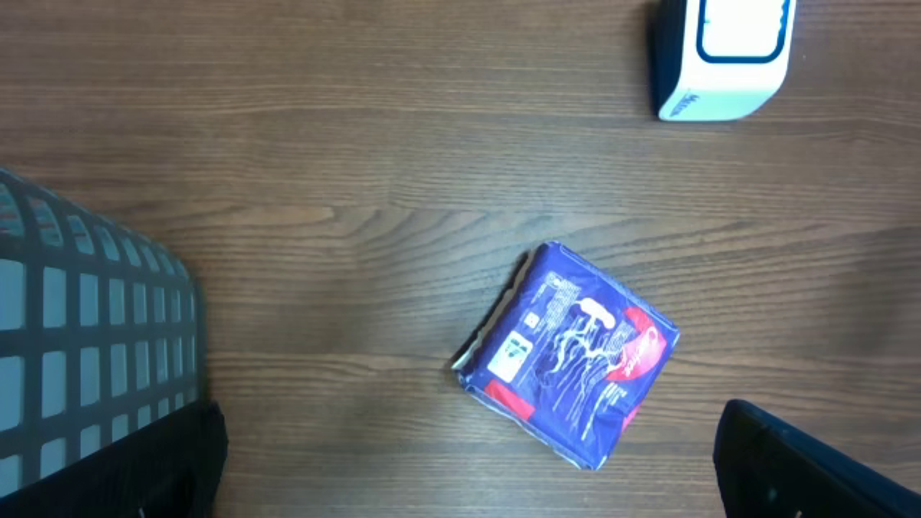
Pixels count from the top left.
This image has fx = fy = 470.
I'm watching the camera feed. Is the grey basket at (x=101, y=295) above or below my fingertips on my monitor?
above
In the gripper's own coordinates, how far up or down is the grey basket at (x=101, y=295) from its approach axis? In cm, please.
down by 4.5 cm
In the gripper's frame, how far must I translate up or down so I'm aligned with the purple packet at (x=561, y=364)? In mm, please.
down by 143 mm
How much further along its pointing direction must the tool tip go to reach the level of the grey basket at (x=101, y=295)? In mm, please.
roughly 128 mm
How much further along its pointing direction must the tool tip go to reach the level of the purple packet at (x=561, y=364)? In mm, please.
roughly 199 mm
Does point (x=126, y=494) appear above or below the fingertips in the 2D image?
below
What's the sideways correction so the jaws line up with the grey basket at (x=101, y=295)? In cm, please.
left by 18.0 cm
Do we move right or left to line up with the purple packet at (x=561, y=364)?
right
